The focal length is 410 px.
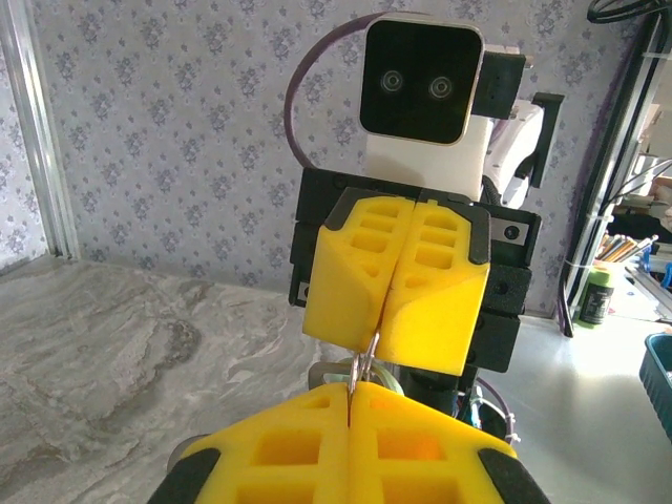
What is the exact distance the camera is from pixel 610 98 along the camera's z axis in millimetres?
628

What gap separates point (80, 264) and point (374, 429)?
89.3cm

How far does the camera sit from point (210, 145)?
765mm

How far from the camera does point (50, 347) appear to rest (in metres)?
0.575

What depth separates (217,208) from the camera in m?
0.813

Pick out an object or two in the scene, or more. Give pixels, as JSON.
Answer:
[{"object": "keyring", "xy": [364, 366]}]

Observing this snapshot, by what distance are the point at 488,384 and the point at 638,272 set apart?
67.5 cm

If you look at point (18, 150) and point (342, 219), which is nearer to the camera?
point (342, 219)

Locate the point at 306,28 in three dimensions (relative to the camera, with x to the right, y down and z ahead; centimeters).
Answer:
(-5.7, -36.2, 66.2)

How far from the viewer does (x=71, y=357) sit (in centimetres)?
56.1

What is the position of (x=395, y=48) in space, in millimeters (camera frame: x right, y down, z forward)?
(19, -73, 147)

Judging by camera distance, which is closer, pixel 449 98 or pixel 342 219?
pixel 342 219

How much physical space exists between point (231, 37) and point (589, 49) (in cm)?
56.3

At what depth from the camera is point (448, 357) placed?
0.110m

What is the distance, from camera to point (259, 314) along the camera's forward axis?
69.5 centimetres

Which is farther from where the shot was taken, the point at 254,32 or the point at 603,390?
the point at 254,32

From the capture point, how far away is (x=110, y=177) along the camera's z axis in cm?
82.4

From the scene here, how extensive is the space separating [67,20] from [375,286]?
0.889m
